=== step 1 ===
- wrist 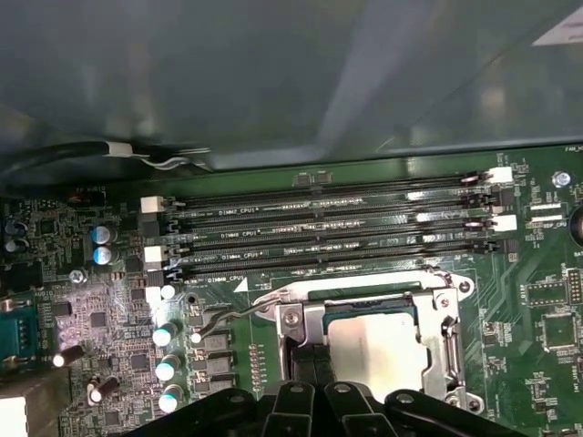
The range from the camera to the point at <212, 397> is 10 cm.
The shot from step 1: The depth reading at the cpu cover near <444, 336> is 16 cm.
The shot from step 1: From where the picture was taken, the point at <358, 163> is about 17 cm away.
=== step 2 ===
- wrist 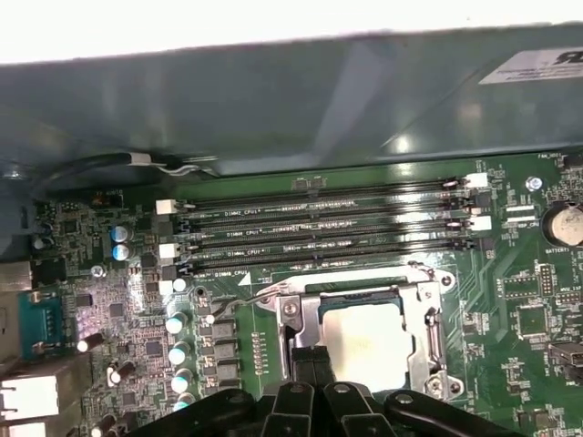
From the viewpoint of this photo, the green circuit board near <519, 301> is 19 cm away.
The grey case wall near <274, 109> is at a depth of 10 cm.
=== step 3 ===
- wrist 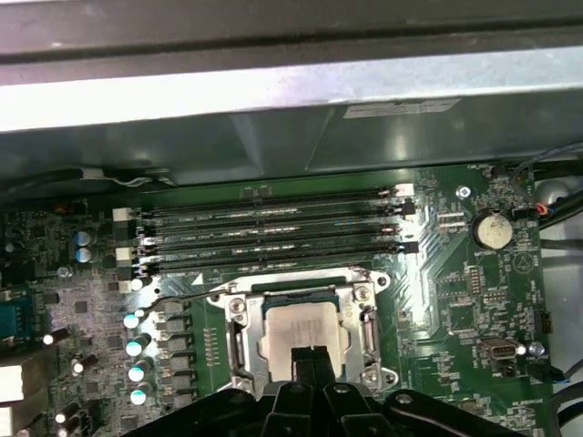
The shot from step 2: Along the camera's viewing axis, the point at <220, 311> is 18 cm out.
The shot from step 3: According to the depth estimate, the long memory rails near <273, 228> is 20 cm from the camera.
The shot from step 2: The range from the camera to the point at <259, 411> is 10 cm.
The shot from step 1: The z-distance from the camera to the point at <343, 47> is 7 cm.
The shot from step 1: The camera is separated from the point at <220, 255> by 16 cm.
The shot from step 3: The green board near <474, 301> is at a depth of 21 cm.
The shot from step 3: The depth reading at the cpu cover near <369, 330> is 20 cm.
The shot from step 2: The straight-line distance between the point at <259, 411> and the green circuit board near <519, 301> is 16 cm.
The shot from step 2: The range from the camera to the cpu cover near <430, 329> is 18 cm.
